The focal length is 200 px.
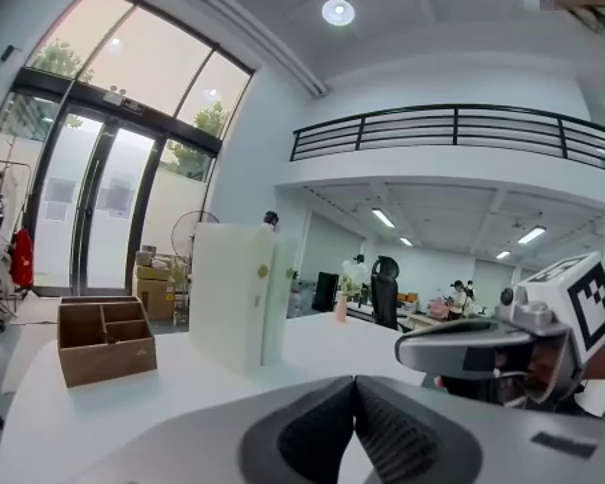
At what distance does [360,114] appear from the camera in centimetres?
322.8

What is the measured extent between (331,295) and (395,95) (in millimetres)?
4571

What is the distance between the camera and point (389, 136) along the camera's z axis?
2.803 m

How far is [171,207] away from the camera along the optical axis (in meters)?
2.995

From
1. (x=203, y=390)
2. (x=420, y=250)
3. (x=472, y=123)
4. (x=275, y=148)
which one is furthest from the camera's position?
(x=420, y=250)

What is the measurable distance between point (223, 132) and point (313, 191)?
87.75 inches

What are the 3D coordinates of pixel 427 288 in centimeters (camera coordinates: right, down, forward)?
(332.9, 119.9, 459.8)

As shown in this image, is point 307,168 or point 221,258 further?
point 307,168

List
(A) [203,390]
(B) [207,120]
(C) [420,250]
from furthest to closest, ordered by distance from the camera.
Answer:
(C) [420,250]
(B) [207,120]
(A) [203,390]

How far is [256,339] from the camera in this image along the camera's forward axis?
0.415 metres

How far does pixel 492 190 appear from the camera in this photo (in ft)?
6.737

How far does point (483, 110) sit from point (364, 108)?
1.992 metres

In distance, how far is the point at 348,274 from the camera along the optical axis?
0.847 metres

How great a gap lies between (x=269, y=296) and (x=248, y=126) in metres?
3.867

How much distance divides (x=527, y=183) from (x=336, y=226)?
14.726 ft

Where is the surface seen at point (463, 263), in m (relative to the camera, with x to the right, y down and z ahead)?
(4.147, 0.431, 4.151)

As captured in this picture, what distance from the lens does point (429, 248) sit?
478.1 cm

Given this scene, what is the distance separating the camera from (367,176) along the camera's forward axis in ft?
9.097

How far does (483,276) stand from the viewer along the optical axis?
4.059 m

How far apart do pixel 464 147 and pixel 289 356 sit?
2.898 metres

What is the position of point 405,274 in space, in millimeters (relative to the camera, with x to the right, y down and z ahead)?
(2874, 849, 5061)

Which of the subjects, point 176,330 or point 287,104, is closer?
point 176,330

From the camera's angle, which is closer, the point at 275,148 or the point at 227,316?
the point at 227,316
